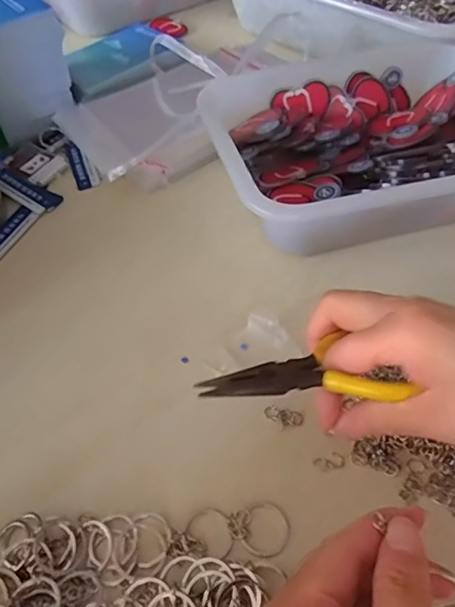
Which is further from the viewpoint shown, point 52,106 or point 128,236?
point 52,106

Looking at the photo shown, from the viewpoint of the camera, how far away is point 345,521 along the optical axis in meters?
0.257

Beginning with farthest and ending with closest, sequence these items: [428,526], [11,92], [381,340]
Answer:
[11,92], [428,526], [381,340]

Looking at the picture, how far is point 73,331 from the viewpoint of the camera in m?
0.335

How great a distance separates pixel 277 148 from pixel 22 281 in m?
0.223

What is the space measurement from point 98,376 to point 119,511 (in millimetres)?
83

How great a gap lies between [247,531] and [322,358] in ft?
0.304

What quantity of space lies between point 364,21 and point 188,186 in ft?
0.766

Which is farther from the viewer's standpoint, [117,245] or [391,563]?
[117,245]

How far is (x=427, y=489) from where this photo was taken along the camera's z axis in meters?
0.265

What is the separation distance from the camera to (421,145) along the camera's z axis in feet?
1.303

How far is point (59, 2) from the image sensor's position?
573 mm

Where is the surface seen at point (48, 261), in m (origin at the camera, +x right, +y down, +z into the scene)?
(-0.134, -0.032, 0.375)

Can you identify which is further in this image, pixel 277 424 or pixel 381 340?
pixel 277 424

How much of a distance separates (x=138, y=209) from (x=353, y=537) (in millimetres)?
295

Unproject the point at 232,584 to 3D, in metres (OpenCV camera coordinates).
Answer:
(0.002, 0.123, 0.230)

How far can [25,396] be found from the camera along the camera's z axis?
0.304m

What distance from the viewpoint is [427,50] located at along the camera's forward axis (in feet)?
1.450

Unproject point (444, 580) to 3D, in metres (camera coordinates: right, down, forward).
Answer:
(0.081, 0.103, 0.197)

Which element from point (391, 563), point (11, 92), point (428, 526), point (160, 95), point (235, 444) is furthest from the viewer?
point (160, 95)

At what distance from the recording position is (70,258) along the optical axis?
14.90 inches

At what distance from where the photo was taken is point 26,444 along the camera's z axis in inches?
11.26

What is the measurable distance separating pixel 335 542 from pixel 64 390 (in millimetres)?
183
